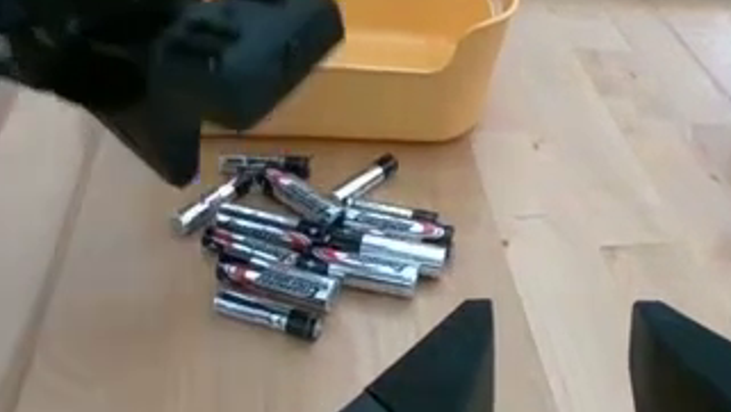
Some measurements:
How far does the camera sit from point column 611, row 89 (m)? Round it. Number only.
0.45
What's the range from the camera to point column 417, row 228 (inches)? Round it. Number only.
13
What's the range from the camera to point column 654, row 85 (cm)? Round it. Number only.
46
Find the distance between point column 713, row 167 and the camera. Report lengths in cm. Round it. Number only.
39
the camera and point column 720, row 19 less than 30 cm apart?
no
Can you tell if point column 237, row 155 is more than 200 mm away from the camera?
yes
